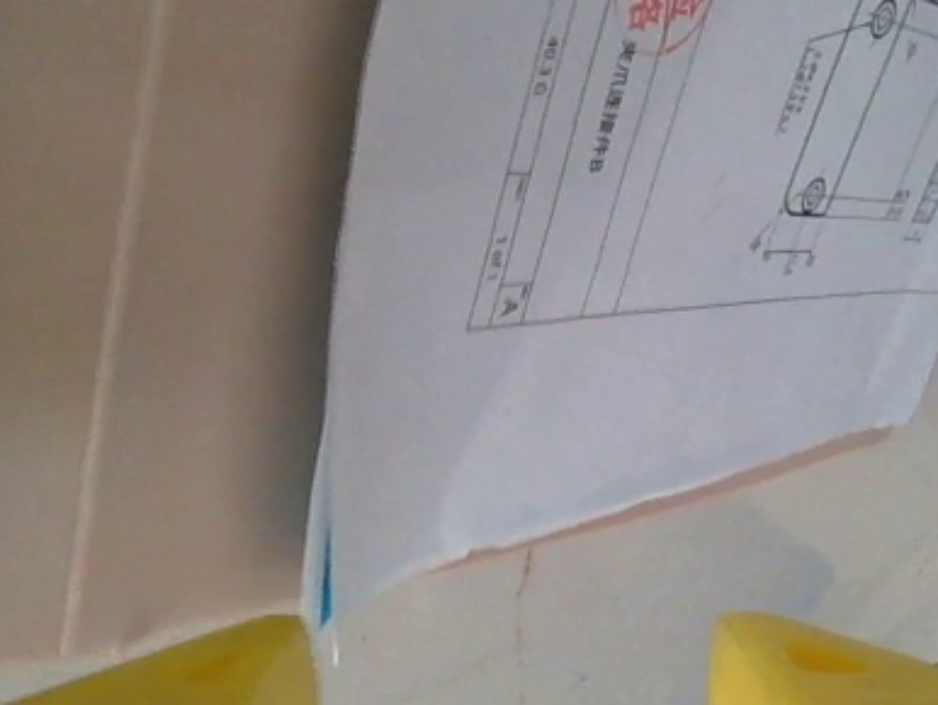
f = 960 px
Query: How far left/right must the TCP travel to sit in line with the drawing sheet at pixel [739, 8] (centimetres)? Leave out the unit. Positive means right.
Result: 4
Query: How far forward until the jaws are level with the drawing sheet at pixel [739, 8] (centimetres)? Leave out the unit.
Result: 10
